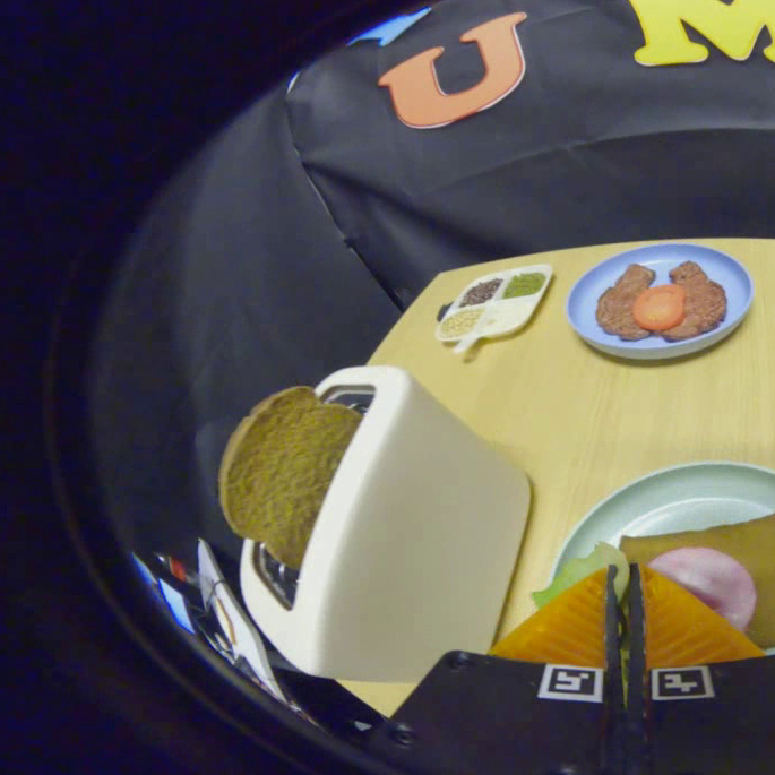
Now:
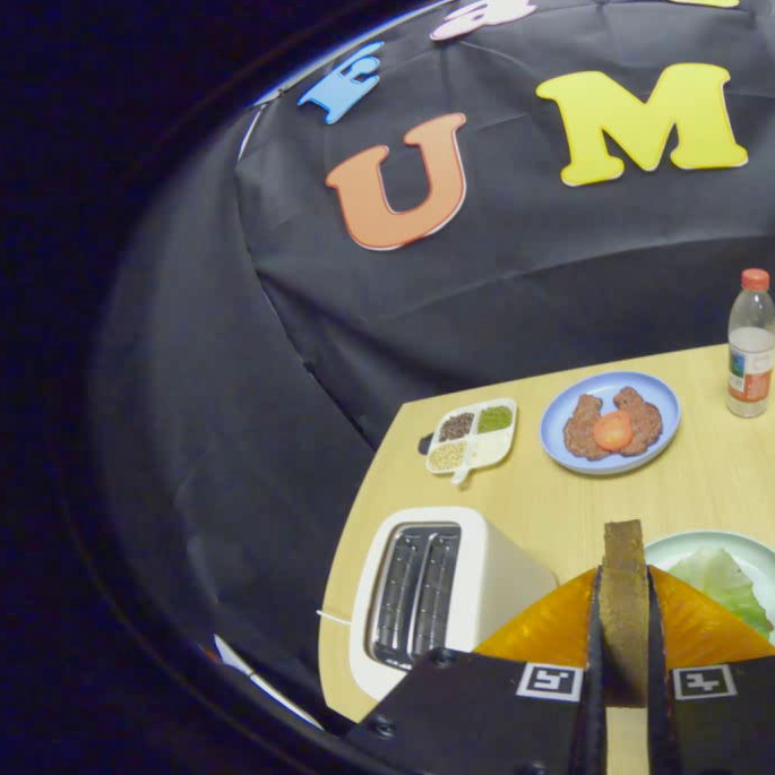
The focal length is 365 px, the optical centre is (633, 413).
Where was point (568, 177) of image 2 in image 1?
[642, 57]
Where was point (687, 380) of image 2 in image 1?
[768, 268]
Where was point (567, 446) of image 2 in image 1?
[598, 319]
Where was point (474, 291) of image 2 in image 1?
[530, 159]
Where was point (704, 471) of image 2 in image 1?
[770, 377]
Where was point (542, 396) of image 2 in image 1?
[585, 264]
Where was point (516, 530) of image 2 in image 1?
[508, 416]
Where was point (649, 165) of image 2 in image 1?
[739, 55]
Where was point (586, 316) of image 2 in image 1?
[659, 191]
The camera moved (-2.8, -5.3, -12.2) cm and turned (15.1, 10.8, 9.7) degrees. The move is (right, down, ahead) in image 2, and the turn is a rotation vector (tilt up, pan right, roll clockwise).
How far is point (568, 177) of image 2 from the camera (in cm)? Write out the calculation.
Same point in image 1: (642, 57)
Lens distortion: too large to triangulate
Estimated depth ≈ 52.5 cm
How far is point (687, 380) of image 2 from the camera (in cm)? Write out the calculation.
Same point in image 1: (768, 268)
Lens distortion: too large to triangulate
Estimated depth ≈ 60.9 cm
